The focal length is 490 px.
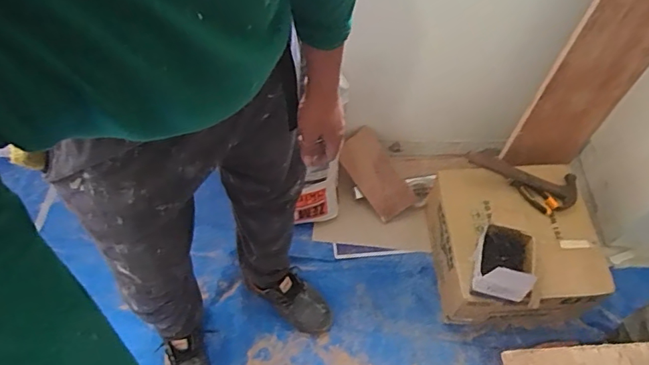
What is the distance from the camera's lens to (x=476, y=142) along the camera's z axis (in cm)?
149.4

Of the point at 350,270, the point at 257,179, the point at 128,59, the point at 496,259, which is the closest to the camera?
the point at 128,59

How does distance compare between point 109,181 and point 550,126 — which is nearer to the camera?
point 109,181

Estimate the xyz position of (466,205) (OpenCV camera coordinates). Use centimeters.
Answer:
(37.6, 6.1, 130.0)

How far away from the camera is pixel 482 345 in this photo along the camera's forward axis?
1.330 meters

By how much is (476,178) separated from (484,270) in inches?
12.51

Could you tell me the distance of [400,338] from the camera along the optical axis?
133.4 centimetres

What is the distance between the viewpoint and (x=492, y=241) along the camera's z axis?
45.48 inches

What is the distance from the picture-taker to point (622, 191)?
1.466 m

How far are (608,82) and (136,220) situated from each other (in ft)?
3.688

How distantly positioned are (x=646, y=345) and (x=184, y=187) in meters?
0.638

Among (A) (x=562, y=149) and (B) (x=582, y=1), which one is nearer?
(B) (x=582, y=1)

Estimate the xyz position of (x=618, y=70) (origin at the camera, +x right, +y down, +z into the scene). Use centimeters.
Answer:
(70.4, -26.7, 117.3)

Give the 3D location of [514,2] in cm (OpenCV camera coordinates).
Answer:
(39.4, -37.3, 102.0)

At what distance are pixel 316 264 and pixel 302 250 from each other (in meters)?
0.060

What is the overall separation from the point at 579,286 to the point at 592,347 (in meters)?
0.662

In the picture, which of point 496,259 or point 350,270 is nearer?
point 496,259

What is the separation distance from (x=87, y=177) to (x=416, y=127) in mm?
989

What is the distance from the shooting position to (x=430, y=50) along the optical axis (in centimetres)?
115.2

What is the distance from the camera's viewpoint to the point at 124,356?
0.291 metres

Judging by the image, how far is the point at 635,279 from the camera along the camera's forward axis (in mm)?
1428

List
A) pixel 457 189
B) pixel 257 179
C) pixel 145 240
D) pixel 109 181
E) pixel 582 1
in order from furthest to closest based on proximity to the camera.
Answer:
pixel 457 189 > pixel 582 1 > pixel 257 179 > pixel 145 240 > pixel 109 181

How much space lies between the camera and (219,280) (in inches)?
56.12
